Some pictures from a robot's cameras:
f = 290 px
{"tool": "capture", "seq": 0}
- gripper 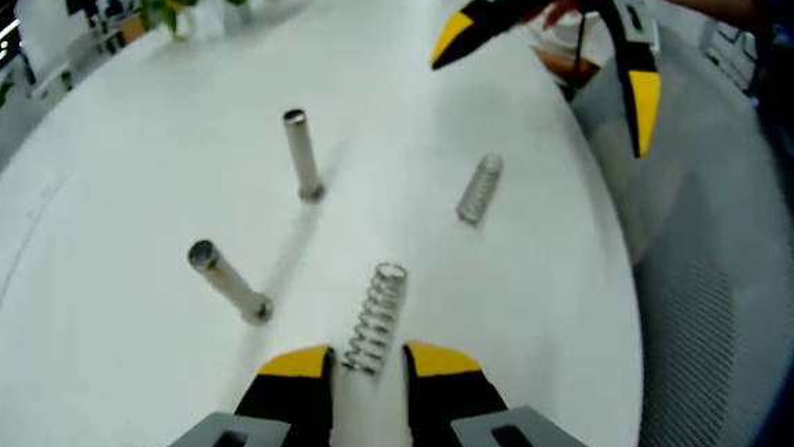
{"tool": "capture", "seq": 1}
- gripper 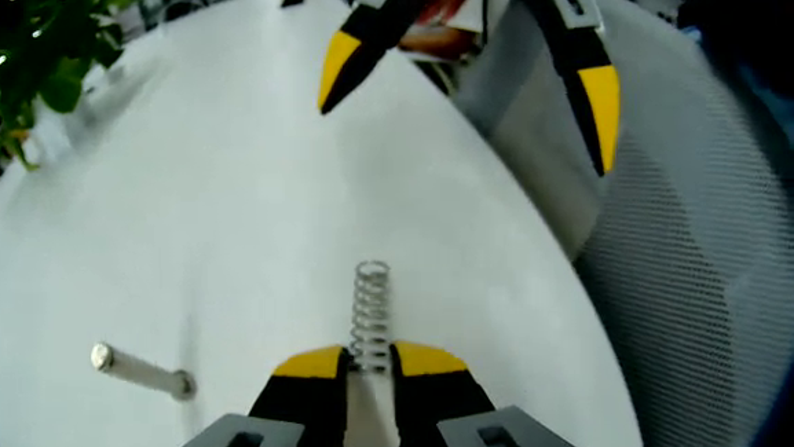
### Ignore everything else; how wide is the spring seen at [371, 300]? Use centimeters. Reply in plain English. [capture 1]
It's about 1.7 centimetres across.

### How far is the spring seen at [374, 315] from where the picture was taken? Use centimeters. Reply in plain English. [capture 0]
It's about 13.0 centimetres away.

